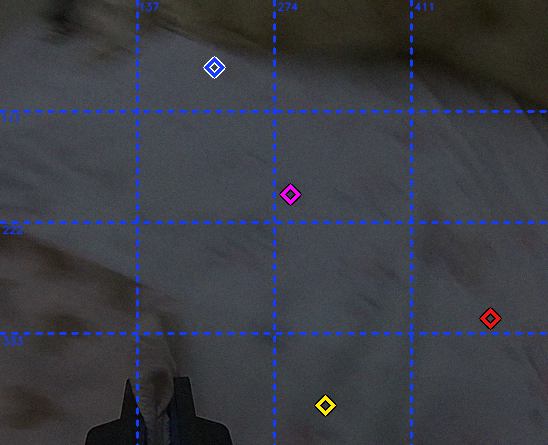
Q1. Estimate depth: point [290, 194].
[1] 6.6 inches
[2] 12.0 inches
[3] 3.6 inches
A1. 2

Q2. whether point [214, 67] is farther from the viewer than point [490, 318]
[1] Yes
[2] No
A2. 1

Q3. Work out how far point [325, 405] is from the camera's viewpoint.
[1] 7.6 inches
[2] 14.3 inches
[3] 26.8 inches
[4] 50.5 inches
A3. 1

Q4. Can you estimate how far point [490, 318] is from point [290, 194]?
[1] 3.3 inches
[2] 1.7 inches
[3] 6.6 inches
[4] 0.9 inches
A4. 3

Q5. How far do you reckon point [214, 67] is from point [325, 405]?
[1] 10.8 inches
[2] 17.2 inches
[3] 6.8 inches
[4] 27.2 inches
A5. 2

